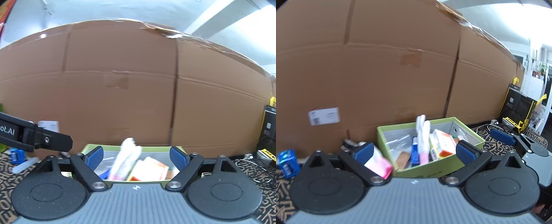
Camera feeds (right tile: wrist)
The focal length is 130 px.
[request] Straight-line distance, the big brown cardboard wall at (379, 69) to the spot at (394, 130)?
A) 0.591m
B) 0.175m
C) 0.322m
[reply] B
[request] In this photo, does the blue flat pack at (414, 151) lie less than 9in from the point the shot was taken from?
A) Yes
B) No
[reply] B
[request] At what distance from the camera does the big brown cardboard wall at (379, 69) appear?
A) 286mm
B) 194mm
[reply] A
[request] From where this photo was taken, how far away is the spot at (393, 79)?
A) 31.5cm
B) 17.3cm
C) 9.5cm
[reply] A
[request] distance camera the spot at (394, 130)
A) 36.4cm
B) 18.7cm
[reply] A
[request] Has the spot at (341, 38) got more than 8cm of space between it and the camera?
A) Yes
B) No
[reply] A
